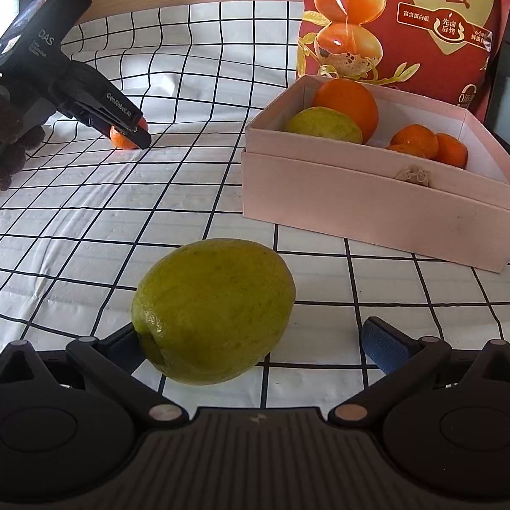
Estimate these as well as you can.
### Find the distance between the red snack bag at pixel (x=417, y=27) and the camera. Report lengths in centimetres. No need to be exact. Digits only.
24

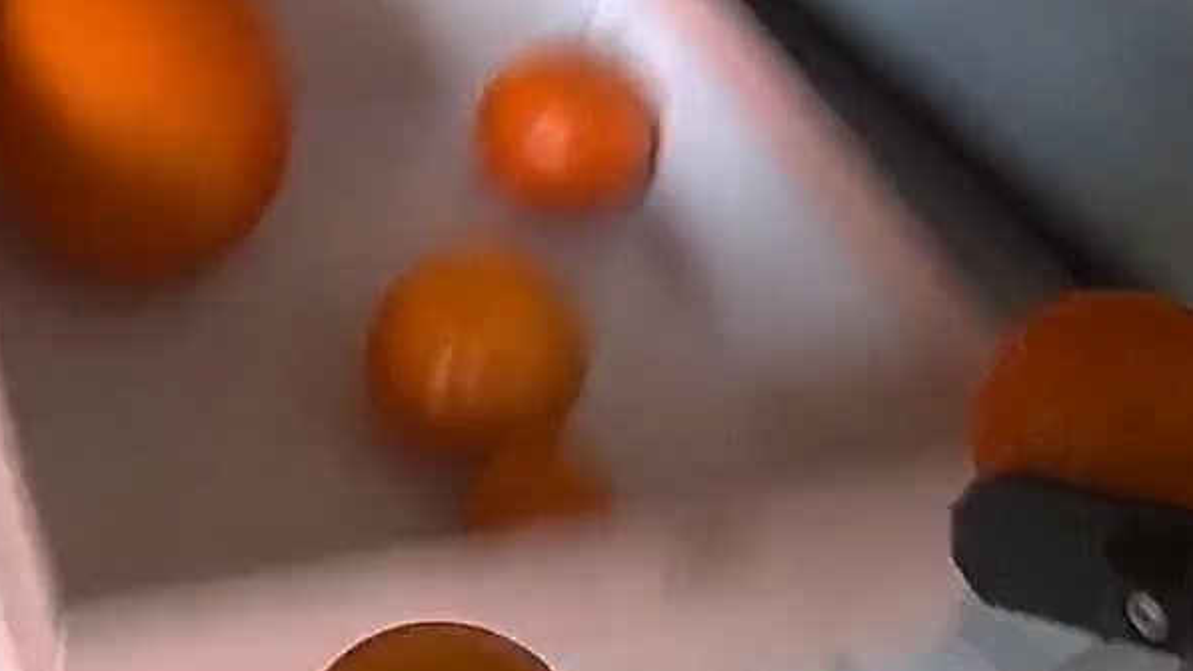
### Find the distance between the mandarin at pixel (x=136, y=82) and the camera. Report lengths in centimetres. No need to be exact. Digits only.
29

